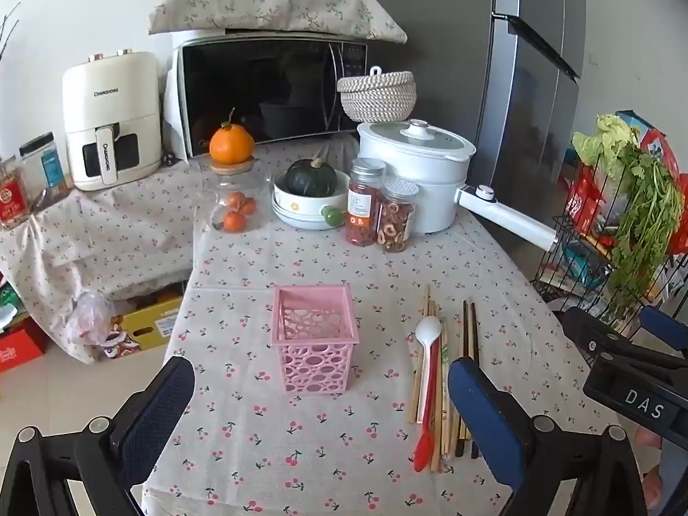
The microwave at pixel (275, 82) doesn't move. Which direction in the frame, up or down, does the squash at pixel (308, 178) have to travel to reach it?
up
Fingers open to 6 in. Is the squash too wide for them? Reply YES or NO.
NO
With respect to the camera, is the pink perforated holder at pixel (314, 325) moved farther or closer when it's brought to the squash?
farther
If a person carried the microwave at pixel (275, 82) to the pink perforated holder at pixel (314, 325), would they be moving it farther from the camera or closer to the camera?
closer
